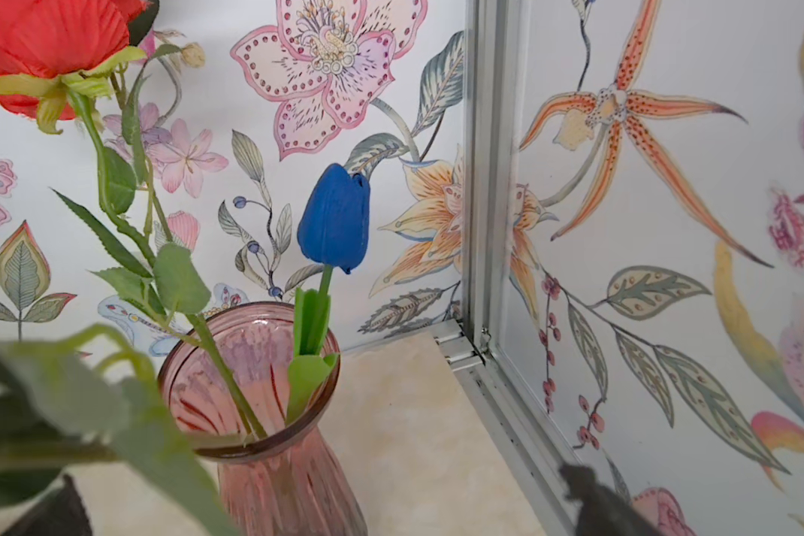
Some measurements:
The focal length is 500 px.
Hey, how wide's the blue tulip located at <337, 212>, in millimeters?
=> Somewhere near 29 mm.
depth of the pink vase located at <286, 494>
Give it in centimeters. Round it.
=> 28 cm, roughly.
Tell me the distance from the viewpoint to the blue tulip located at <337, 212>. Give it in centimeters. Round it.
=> About 22 cm from the camera.
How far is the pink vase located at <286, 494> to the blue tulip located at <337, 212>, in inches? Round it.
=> Roughly 6 in.
